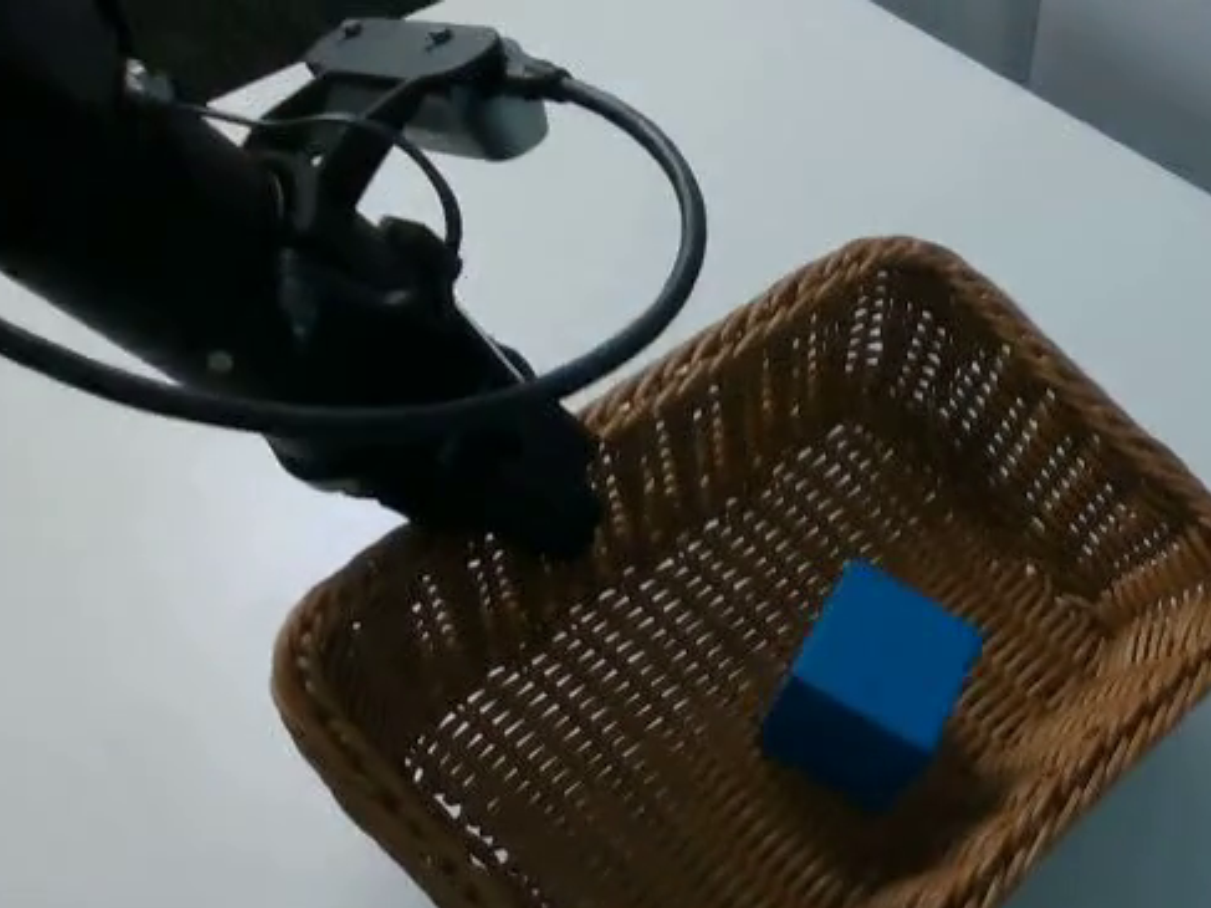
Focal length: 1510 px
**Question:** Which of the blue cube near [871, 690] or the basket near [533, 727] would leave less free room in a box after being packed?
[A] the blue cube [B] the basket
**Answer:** B

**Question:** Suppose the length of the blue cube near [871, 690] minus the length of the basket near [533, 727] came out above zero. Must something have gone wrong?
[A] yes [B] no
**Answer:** A

